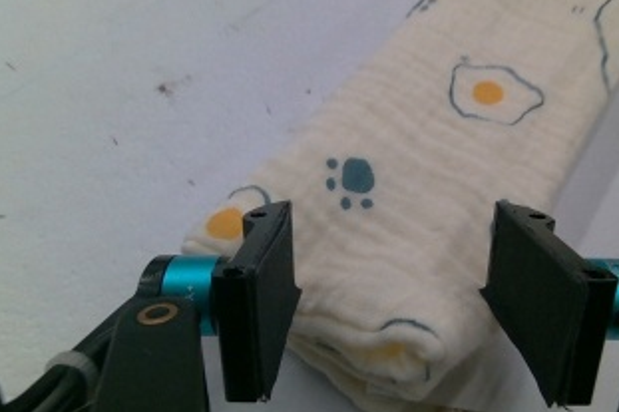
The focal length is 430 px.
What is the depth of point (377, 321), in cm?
8.7
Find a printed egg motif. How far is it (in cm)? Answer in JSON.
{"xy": [494, 96], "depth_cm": 14.0}
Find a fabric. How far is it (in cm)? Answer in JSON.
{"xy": [448, 132], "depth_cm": 13.2}
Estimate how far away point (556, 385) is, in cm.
7.1
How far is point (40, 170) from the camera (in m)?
0.137
